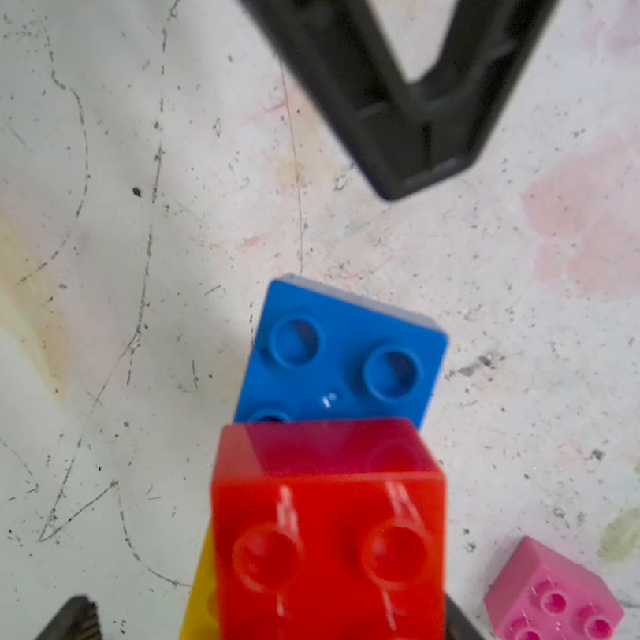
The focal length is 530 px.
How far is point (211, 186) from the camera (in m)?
0.207
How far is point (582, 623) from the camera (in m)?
0.181
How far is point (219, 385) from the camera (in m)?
0.218
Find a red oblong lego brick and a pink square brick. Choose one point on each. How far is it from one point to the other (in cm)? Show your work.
Red oblong lego brick: at (329, 494), depth ≈ 7.0 cm
Pink square brick: at (555, 609), depth ≈ 18.4 cm
Difference across the image ≈ 11.8 cm
Depth difference = 18.4 − 7.0 = 11.4 cm
Distance = √(difference across the image² + depth difference²) = √(11.8² + 11.4²) = 16.4 cm
